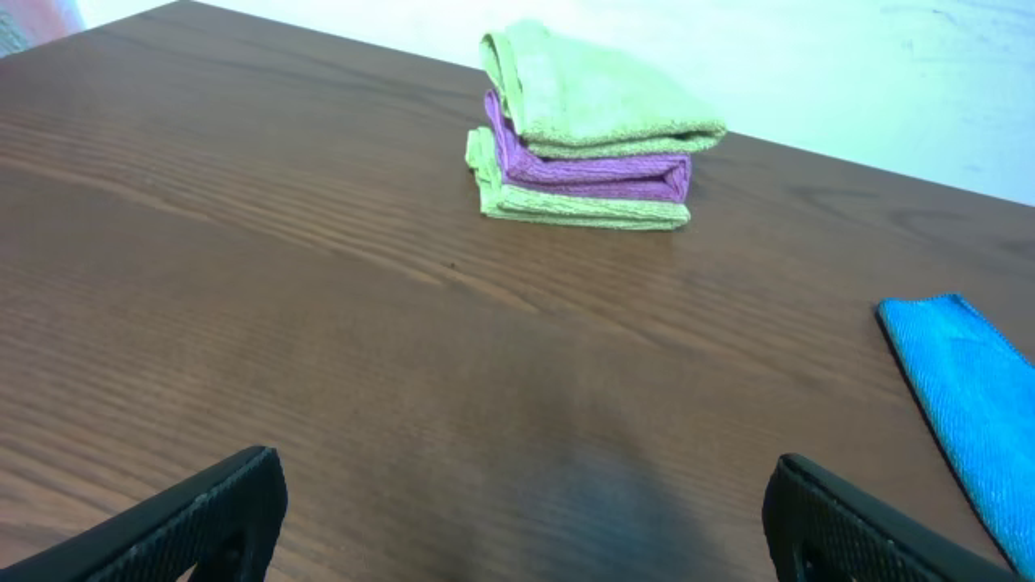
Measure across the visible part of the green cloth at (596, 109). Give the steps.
Actual size ≈ 16.1 cm
Edge pixels: (487, 70), (704, 148)
Apparent size = √((704 − 487)² + (148 − 70)²) = 231 px
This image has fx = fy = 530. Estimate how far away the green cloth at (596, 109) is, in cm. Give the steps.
Distance from the camera = focal length × actual size ÷ apparent size = 530 × 16.1 ÷ 231 = 36.9 cm
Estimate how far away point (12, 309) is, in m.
0.271
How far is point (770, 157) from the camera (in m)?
0.536
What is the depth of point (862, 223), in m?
0.466
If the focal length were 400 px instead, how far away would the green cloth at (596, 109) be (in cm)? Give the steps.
Distance from the camera = focal length × actual size ÷ apparent size = 400 × 16.1 ÷ 231 = 27.9 cm
